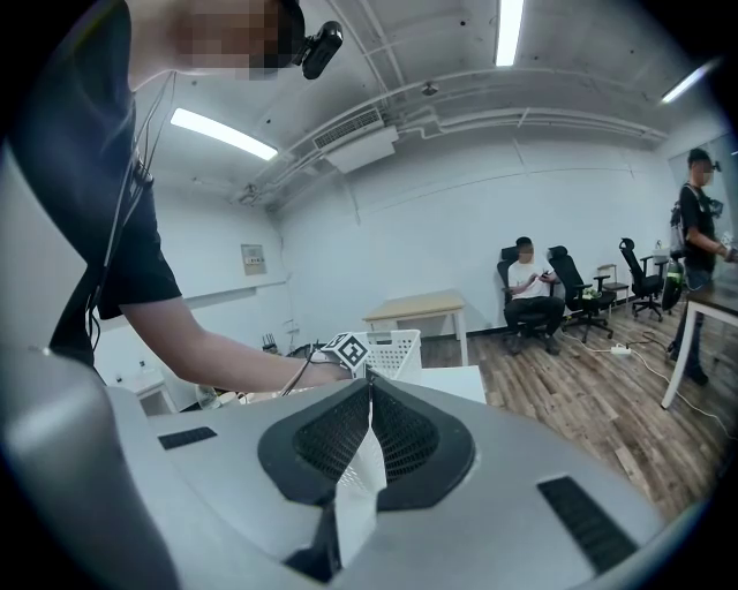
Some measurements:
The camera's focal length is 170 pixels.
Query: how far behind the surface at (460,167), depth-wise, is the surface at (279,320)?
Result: 1.17m
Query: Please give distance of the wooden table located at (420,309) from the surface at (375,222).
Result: 1.63m
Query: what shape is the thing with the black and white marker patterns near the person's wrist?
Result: Cube-like
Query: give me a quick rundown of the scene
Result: A wide fisheye view of a white-walled room with a wood-look floor, with a grey gripper with black mesh fingers in the foreground. Someone in a dark top with a head-mounted device leans in on the left, reaching down near a white plastic basket. In the background one person sits on an office chair against the wall and another stands by a table on the right.
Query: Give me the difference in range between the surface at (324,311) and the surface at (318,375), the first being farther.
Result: 2.89m
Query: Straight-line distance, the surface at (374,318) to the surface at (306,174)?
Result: 2.96m
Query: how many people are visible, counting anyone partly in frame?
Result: Three people
